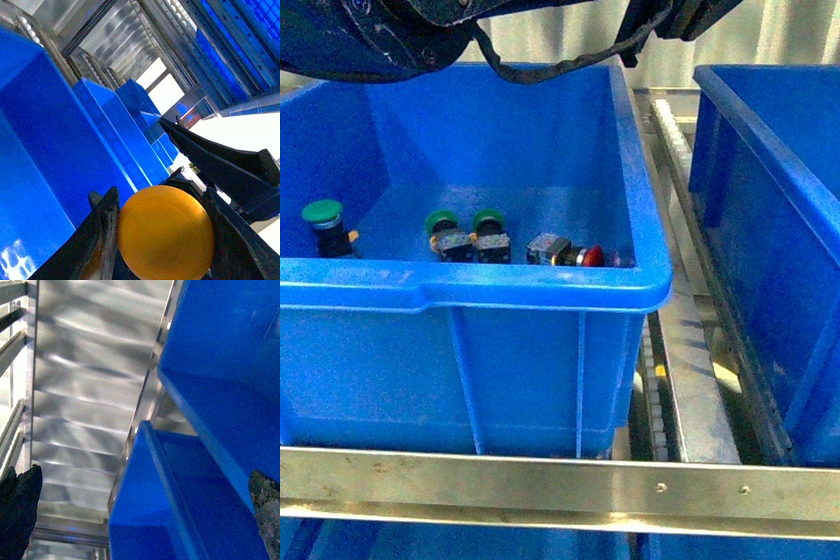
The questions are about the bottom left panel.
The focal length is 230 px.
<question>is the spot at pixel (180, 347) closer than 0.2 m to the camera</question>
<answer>Nope.</answer>
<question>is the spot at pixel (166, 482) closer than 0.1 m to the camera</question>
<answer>Nope.</answer>
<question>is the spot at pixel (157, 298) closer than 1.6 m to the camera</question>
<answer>Yep.</answer>
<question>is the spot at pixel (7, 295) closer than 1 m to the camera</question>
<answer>Yep.</answer>
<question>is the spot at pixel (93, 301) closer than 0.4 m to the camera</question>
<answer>Nope.</answer>
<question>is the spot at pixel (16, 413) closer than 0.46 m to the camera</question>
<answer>Nope.</answer>
